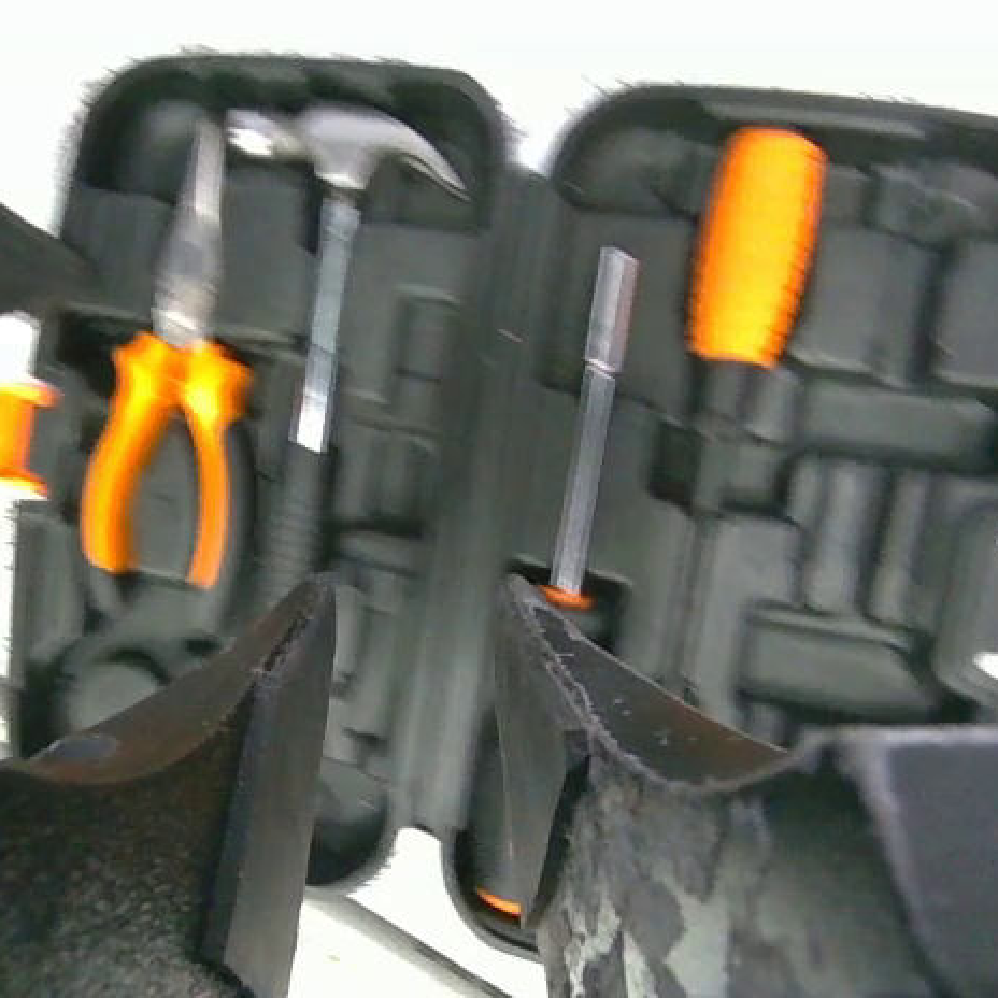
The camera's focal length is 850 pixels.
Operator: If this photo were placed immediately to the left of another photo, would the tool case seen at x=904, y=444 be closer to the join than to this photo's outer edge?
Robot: yes
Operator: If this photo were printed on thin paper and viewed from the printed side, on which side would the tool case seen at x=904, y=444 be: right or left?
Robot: right
